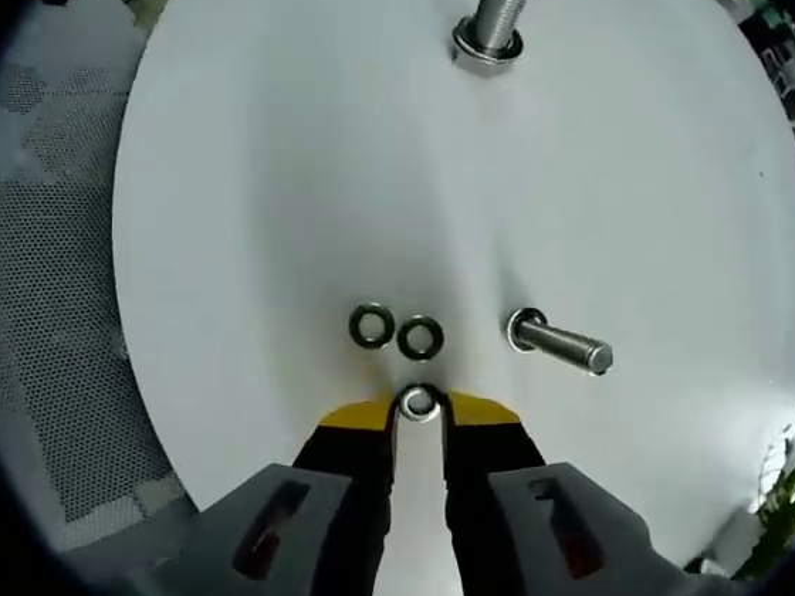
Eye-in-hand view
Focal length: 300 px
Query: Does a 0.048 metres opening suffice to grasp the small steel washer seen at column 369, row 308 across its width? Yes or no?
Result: yes
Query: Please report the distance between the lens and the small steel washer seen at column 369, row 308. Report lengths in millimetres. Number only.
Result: 122
